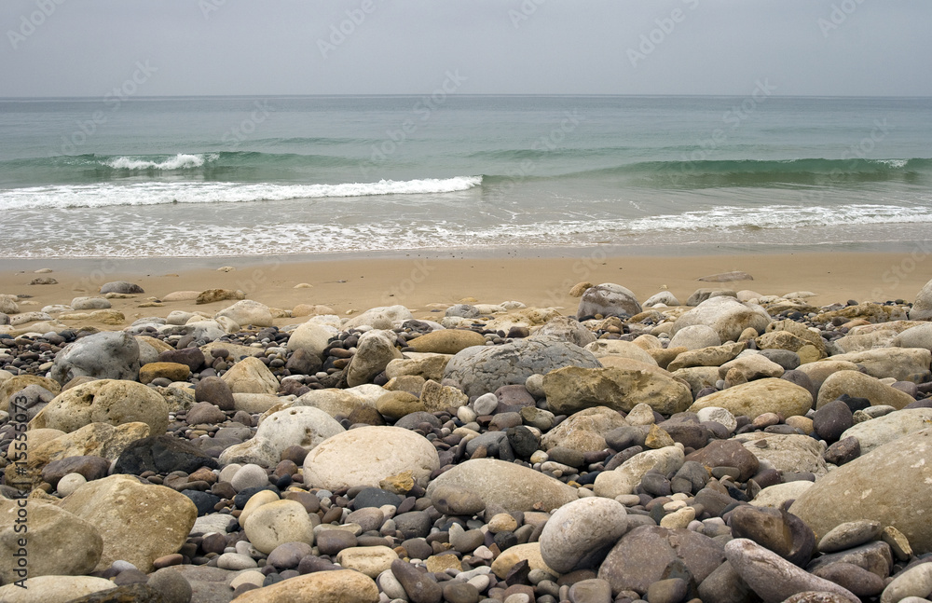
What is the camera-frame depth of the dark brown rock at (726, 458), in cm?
336.1
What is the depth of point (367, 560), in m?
2.758
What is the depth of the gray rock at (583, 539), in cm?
258.0
